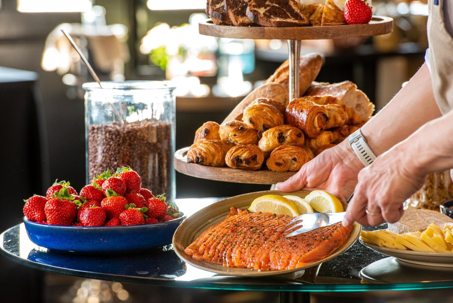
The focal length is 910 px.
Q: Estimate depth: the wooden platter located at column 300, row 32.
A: ~4.8 feet
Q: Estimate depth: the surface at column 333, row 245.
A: ~4.2 feet
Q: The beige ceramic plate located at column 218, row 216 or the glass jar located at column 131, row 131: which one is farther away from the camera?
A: The glass jar
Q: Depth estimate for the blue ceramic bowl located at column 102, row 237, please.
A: ~4.4 feet
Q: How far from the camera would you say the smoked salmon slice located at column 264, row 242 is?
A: ~4.2 feet
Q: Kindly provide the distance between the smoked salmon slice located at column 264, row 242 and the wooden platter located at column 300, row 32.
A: ~1.2 feet
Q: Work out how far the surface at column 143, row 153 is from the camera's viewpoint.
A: ~5.4 feet
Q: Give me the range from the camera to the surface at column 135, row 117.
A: ~5.5 feet
